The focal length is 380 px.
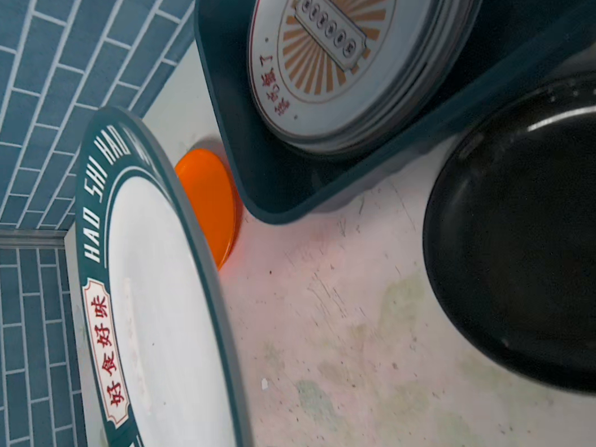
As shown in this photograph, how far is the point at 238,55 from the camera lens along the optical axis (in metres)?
0.372

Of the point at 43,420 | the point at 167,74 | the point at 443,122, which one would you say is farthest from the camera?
the point at 43,420

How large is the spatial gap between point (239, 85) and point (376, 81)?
14.2 cm

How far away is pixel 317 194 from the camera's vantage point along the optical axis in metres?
0.252

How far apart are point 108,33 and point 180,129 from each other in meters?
0.140

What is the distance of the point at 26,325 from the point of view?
0.746 m

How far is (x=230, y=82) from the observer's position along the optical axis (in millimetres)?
351

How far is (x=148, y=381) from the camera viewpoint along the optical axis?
0.575ft

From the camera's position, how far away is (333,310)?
32.9 centimetres

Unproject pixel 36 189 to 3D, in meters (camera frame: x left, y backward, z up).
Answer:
(0.515, -0.691, 0.063)

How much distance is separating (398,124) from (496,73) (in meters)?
0.083

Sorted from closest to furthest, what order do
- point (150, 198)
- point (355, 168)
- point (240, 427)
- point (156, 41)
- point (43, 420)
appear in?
point (240, 427) → point (150, 198) → point (355, 168) → point (156, 41) → point (43, 420)

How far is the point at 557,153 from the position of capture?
0.230 meters

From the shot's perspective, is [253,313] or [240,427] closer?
[240,427]

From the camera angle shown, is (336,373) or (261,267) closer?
(336,373)

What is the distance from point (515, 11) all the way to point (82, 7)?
434 mm

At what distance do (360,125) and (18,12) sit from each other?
41.1cm

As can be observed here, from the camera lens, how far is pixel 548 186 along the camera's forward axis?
0.764 feet

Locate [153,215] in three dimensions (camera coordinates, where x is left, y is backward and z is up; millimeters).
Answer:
(59, -149, 3)

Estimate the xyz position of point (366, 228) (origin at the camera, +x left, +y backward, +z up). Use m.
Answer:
(-0.052, -0.314, -0.005)

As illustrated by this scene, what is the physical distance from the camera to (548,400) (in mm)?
233

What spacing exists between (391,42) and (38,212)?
0.798 m

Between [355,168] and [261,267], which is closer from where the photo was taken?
[355,168]
